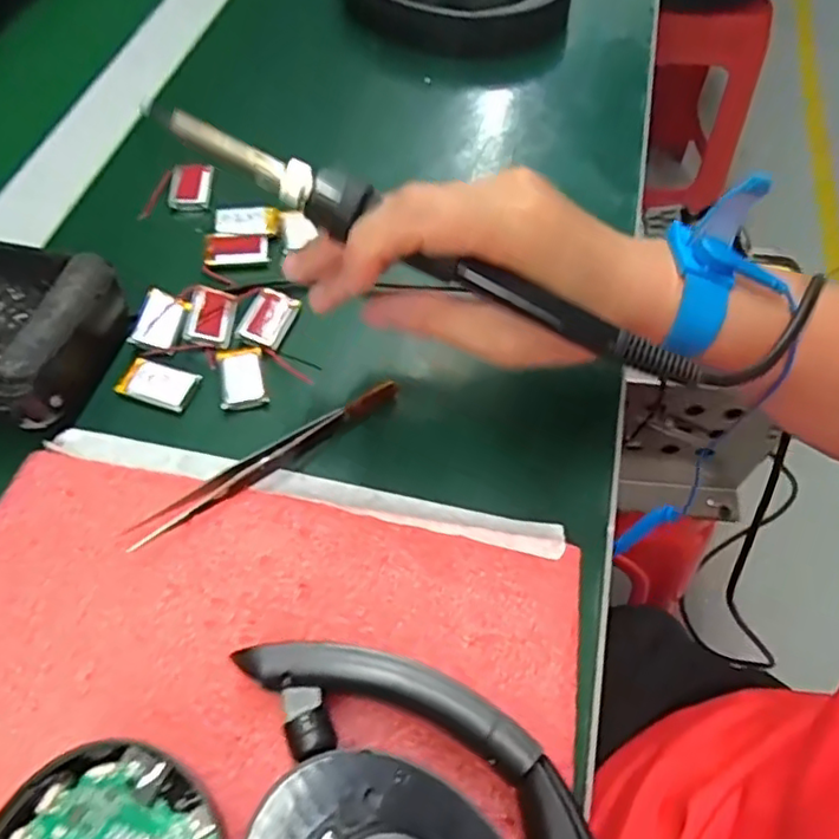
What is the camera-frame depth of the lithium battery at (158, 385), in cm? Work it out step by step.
Opposite edges: (123, 376), (192, 397)
Actual size across the line of sight ≈ 3.2 cm
Size in pixels = sqrt((192 - 123)^2 + (397 - 376)^2) = 72 px
Focal length ≈ 710 px
Depth = focal length * actual size / size in pixels = 710 * 3.2 / 72 = 31.6 cm
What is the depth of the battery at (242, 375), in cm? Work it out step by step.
Opposite edges: (236, 350), (244, 409)
Actual size across the line of sight ≈ 2.7 cm
Size in pixels = sqrt((244 - 236)^2 + (409 - 350)^2) = 60 px
Depth = focal length * actual size / size in pixels = 710 * 2.7 / 60 = 32.0 cm
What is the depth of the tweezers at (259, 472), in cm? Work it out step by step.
Opposite edges: (127, 549), (397, 391)
Actual size across the line of sight ≈ 12.7 cm
Size in pixels = sqrt((397 - 127)^2 + (549 - 391)^2) = 313 px
Depth = focal length * actual size / size in pixels = 710 * 12.7 / 313 = 28.8 cm
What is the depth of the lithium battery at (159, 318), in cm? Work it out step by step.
Opposite edges: (165, 292), (142, 348)
Actual size across the line of sight ≈ 2.8 cm
Size in pixels = sqrt((165 - 142)^2 + (348 - 292)^2) = 61 px
Depth = focal length * actual size / size in pixels = 710 * 2.8 / 61 = 32.6 cm
